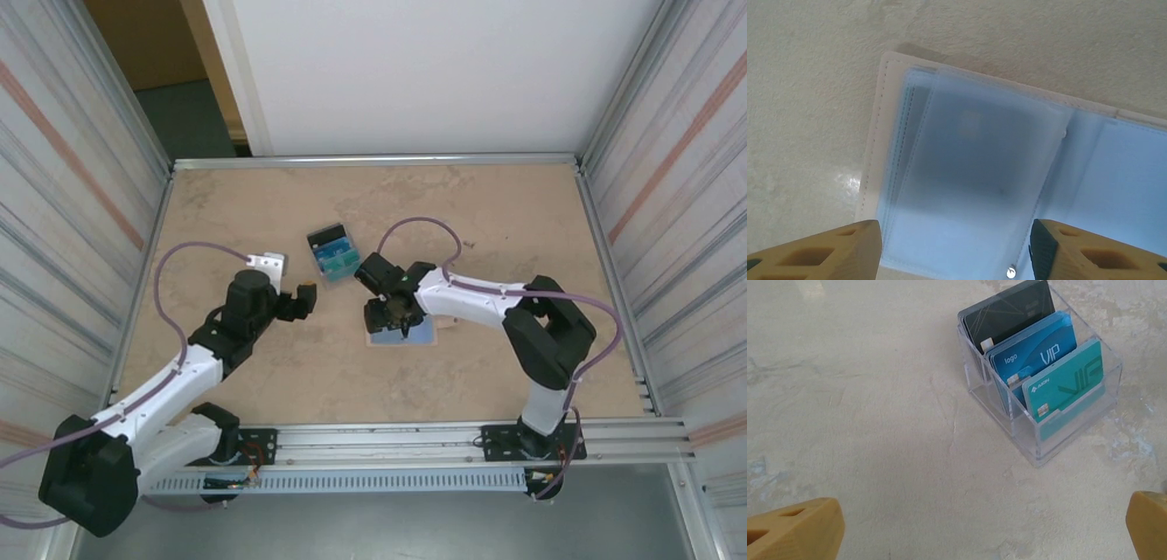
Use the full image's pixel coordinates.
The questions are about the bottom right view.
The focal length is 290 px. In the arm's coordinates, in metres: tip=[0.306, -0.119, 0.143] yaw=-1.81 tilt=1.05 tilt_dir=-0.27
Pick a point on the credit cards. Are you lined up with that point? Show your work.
Credit cards: pixel (1041, 367)
Where the gripper would land if lowered vertically: (969, 553)
Offset right in the picture ≈ 0.055 m
Offset up in the picture ≈ 0.135 m
Picture right, in the arm's axes = (cos(yaw), sin(yaw)) = (cos(-1.81), sin(-1.81)) = (-0.237, -0.972)
Picture up, in the arm's axes = (-sin(yaw), cos(yaw)) = (0.972, -0.237)
Move = offset right * picture right + offset up * picture up = 0.055 * (-0.237, -0.972) + 0.135 * (0.972, -0.237) = (0.118, -0.085) m
Goal = tip + move = (0.306, -0.119) + (0.118, -0.085) = (0.424, -0.204) m
Distance to move = sqrt(0.118^2 + (-0.085)^2) = 0.145 m
Lined up (within 0.02 m)? 0.145 >= 0.02, so no
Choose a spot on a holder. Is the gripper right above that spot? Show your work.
Holder: pixel (1059, 428)
Where the gripper would land if lowered vertically: (969, 553)
Offset right in the picture ≈ 0.072 m
Offset up in the picture ≈ 0.093 m
Picture right, in the arm's axes = (cos(yaw), sin(yaw)) = (cos(-1.81), sin(-1.81)) = (-0.237, -0.972)
Picture up, in the arm's axes = (-sin(yaw), cos(yaw)) = (0.972, -0.237)
Move = offset right * picture right + offset up * picture up = 0.072 * (-0.237, -0.972) + 0.093 * (0.972, -0.237) = (0.073, -0.092) m
Goal = tip + move = (0.306, -0.119) + (0.073, -0.092) = (0.379, -0.211) m
Distance to move = sqrt(0.073^2 + (-0.092)^2) = 0.117 m
Lined up (within 0.02 m)? 0.117 >= 0.02, so no
